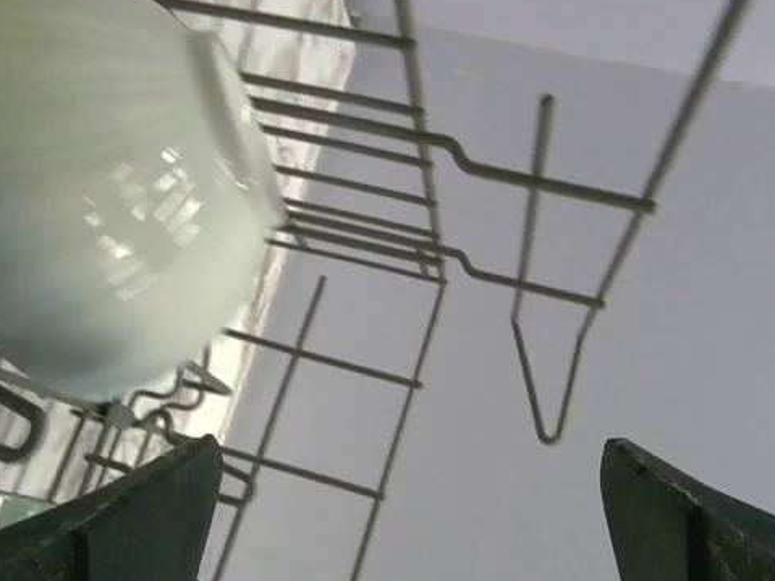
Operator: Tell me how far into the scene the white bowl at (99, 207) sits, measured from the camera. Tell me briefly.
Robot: I'd say 13.9 cm.
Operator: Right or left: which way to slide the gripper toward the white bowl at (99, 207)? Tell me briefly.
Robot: That's left.
